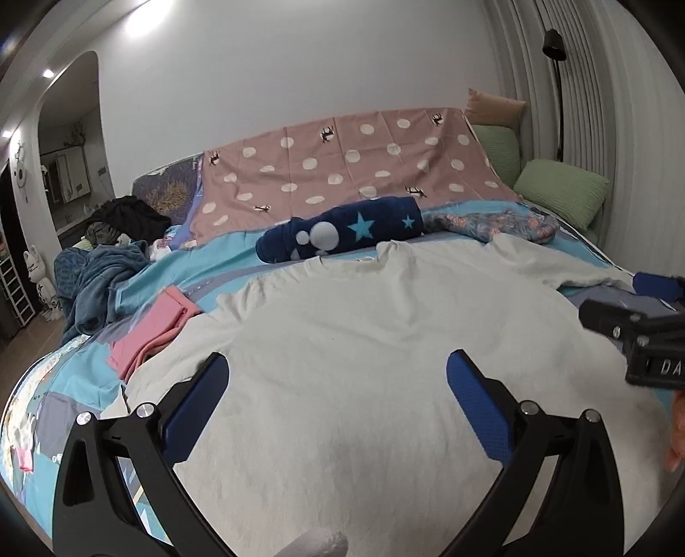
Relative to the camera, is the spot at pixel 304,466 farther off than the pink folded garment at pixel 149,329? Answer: no
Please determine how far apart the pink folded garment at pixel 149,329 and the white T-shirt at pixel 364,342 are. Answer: 43.7cm
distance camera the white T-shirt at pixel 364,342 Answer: 26.8cm
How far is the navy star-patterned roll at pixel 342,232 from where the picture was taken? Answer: 53.9cm
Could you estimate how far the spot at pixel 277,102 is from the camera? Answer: 116.0cm
